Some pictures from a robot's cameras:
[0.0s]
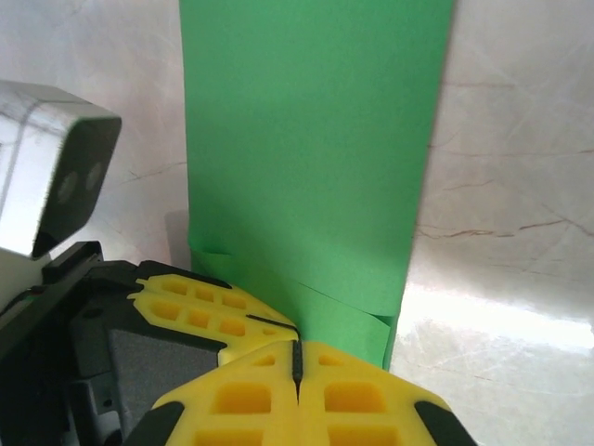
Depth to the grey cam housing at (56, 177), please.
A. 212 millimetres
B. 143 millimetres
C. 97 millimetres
C
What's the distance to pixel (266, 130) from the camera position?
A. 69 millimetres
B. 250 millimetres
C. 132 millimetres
C
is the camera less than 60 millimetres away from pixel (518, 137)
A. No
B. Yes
A
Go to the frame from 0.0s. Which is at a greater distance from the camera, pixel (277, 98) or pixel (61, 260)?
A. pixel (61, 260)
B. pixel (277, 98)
A
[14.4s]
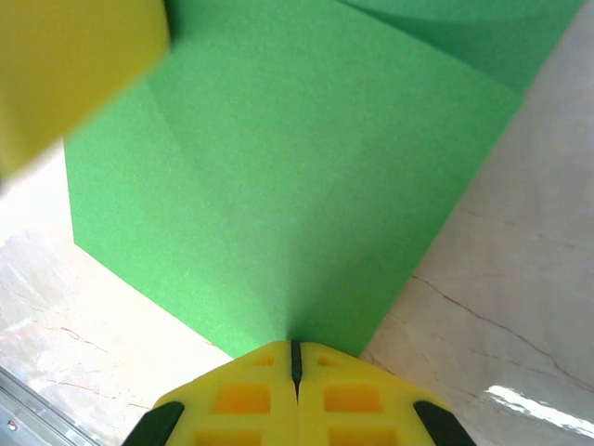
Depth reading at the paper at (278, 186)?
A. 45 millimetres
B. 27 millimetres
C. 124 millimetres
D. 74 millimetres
D
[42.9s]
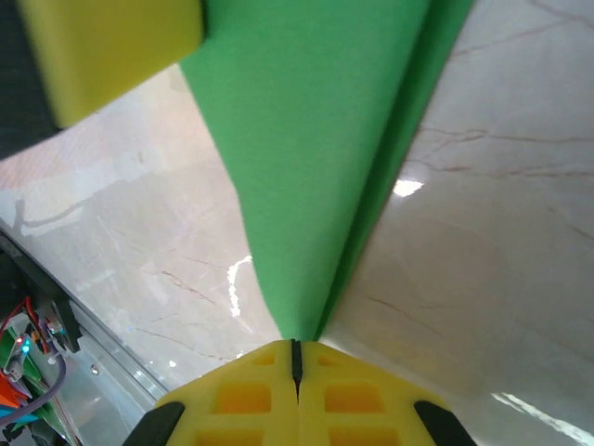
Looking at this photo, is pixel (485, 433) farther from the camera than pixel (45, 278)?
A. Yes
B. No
B
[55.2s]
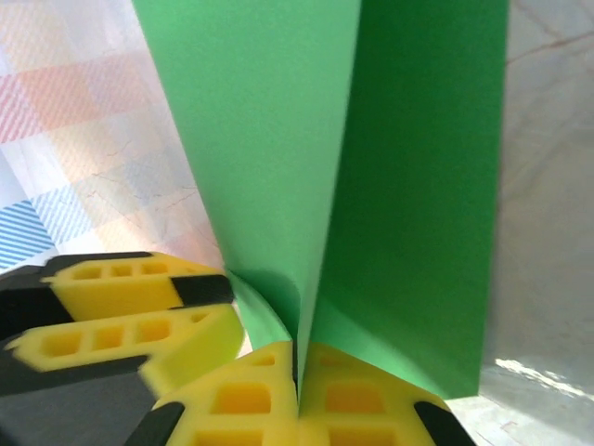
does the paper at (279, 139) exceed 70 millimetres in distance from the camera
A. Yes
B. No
A
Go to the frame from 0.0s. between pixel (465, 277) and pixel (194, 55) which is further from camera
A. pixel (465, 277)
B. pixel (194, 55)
B
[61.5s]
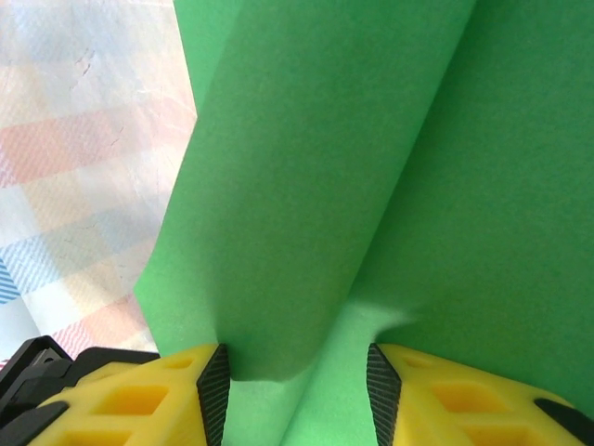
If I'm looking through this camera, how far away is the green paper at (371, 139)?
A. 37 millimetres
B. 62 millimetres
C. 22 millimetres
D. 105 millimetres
B
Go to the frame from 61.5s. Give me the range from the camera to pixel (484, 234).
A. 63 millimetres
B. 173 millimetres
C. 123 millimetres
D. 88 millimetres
A
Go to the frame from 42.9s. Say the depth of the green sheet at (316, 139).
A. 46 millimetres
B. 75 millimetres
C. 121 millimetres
B
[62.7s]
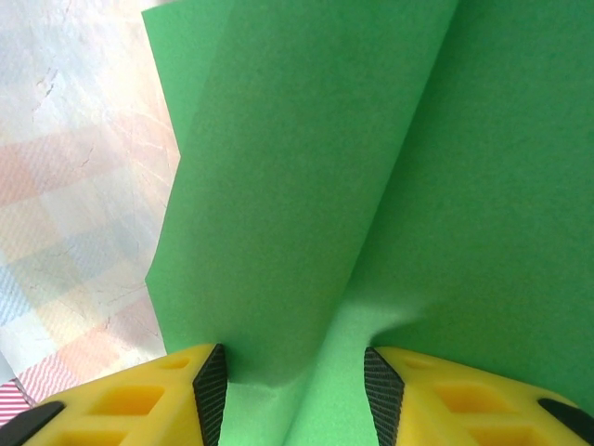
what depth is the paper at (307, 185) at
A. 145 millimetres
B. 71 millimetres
B
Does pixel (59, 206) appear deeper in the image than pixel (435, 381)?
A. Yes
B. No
A
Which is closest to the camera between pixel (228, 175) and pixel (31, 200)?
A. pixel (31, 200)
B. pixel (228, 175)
B
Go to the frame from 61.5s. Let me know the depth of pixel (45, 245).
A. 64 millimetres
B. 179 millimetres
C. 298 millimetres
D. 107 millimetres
C
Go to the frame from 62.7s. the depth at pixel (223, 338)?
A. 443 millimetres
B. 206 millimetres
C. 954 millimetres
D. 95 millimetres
D
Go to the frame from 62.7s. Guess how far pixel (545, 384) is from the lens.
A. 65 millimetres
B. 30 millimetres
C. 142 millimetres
A
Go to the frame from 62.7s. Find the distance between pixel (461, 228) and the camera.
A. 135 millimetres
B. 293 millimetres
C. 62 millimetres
C
